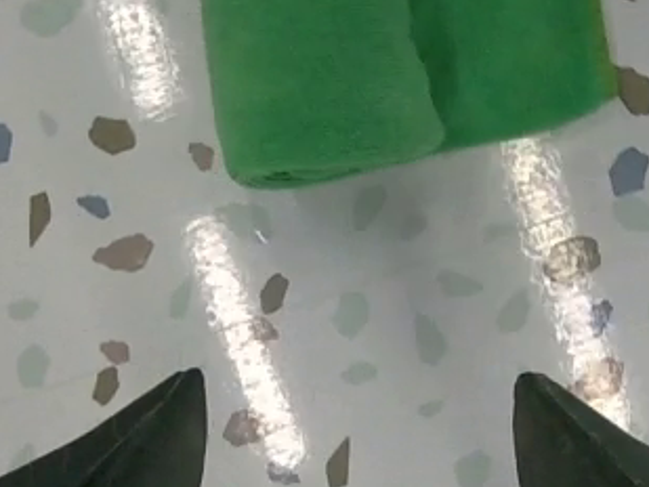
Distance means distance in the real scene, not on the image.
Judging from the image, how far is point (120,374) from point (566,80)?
17.4 centimetres.

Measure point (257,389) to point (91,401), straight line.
5.8 centimetres.

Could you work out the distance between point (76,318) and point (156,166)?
5.9 centimetres.

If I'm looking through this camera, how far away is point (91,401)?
28.5 centimetres.

